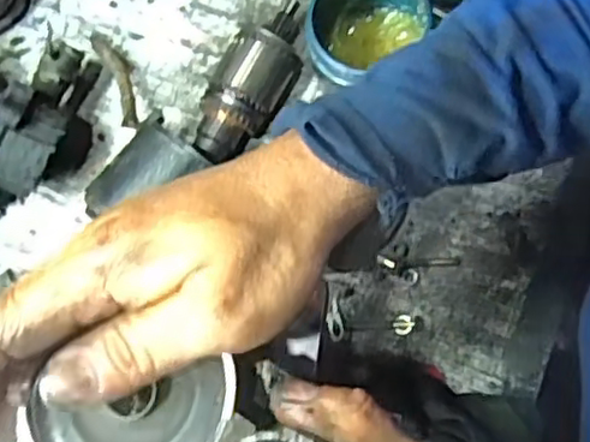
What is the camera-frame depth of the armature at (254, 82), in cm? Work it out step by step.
Edge pixels: (299, 6), (201, 154)
True size parallel to the image plane ≈ 13.8 cm
Apparent size = √((299 - 201)² + (154 - 6)²) = 178 px
Focal length ≈ 740 px
Depth = focal length × true size / apparent size = 740 × 13.8 / 178 = 57.4 cm
